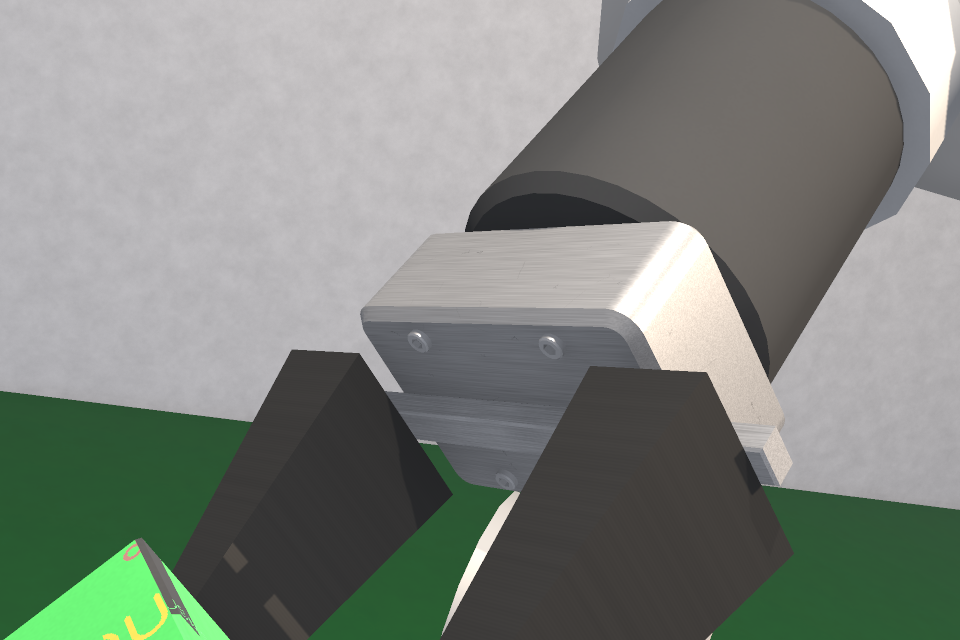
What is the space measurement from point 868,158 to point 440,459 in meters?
3.247

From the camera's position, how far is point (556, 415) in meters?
0.212

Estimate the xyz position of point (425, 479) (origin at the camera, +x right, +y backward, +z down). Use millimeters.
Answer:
(-11, -245, 33)

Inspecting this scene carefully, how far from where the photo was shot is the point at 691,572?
0.588 ft

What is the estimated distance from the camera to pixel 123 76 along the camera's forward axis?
9.663 feet

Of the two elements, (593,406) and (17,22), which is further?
(17,22)

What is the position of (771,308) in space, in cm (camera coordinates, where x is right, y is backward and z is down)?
(5.5, -21.9, -0.2)

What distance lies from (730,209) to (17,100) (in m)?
2.982

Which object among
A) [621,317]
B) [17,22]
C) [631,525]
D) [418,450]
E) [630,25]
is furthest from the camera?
[17,22]

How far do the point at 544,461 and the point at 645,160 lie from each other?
6.7 centimetres

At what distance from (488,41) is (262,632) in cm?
305.6

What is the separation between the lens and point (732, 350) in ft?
0.686

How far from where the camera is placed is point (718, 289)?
0.675 ft

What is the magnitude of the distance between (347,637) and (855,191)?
235.7cm

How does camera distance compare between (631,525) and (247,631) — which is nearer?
(631,525)

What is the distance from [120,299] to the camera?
3.140m

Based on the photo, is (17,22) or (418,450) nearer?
(418,450)

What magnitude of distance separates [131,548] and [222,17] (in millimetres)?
2968

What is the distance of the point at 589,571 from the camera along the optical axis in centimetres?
16.6

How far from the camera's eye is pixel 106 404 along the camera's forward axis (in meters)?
3.228

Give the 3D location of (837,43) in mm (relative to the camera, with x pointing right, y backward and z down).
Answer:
(75, -246, -58)

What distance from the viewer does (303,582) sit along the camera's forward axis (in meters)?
0.223

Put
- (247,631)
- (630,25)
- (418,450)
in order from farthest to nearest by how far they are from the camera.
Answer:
(630,25), (418,450), (247,631)
